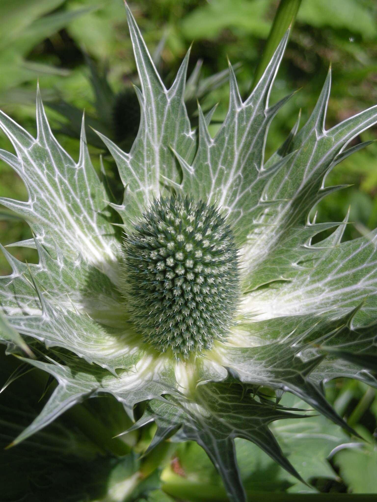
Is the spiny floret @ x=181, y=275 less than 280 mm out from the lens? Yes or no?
yes
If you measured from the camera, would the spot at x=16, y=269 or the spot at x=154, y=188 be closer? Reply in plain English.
Going with the spot at x=16, y=269.
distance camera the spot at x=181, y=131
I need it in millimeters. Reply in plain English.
About 141 mm.
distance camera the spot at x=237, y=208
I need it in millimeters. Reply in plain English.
Maybe 145 mm.
